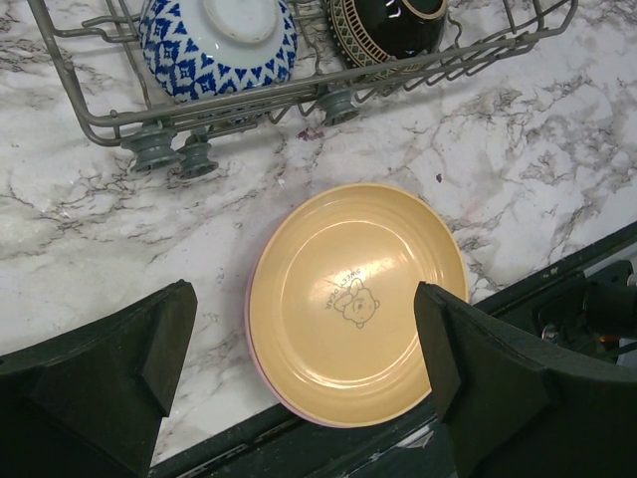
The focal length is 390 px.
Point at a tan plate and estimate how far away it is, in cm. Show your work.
Location: (341, 268)
Edge pixels: (308, 416), (399, 189)
Size in the image = sqrt((399 - 308)^2 + (416 - 189)^2) = 245 px
True size ≈ 19.6 cm
Distance from the camera = focal length * true size / size in the image = 390 * 19.6 / 245 = 31.2 cm
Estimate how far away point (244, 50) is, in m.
0.26
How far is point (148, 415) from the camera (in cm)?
11.2
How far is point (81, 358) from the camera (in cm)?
8.1
